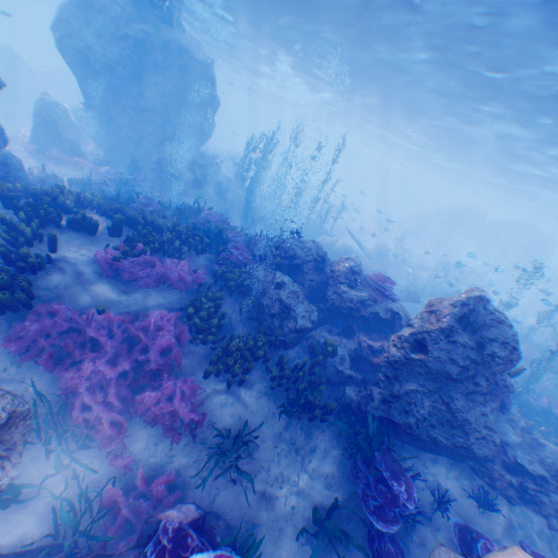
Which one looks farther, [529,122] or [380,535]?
[529,122]

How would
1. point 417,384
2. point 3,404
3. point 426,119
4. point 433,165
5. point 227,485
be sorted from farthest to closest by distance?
point 433,165
point 426,119
point 417,384
point 227,485
point 3,404

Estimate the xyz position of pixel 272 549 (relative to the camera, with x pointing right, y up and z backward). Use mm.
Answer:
(-127, -5265, -5426)

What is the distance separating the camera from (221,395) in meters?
6.90

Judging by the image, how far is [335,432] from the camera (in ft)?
23.3

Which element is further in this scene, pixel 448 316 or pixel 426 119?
pixel 426 119

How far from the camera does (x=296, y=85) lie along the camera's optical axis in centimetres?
3136

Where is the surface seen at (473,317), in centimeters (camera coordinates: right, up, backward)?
(446, -89, -638)

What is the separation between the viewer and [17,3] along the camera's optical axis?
68688mm

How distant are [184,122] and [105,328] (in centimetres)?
2031

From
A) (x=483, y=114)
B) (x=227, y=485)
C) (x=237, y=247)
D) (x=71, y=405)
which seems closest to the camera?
(x=71, y=405)

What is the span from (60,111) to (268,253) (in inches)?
729

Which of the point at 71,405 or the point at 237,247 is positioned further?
the point at 237,247

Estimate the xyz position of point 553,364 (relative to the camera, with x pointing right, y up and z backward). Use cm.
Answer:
(1084, -340, -1103)

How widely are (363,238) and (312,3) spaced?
2658 cm

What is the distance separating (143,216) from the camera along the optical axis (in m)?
9.75

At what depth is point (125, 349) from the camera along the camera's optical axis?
248 inches

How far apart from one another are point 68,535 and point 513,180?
42.5 meters

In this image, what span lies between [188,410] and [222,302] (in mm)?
3509

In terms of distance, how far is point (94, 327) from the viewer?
6.13 m

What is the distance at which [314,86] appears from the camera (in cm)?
2856

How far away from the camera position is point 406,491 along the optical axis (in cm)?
571

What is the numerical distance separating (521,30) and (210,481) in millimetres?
17225
